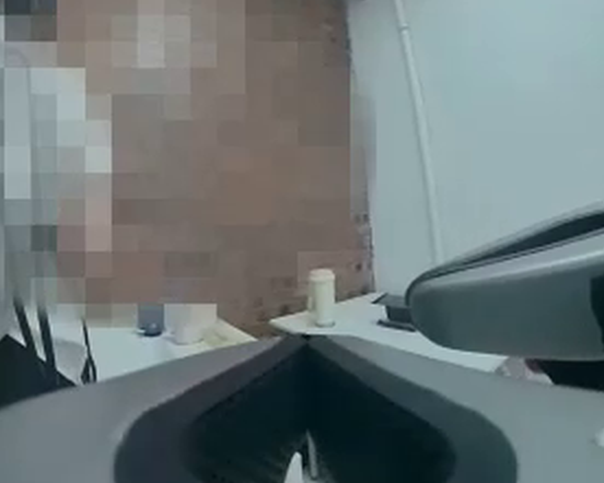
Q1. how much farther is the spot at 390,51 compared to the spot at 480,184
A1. 0.25 m

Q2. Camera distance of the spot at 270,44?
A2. 1.34 m

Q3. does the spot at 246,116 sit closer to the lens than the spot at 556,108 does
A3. No

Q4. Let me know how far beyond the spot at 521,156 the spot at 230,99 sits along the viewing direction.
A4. 0.21 m

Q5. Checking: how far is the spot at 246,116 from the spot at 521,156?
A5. 1.10 m

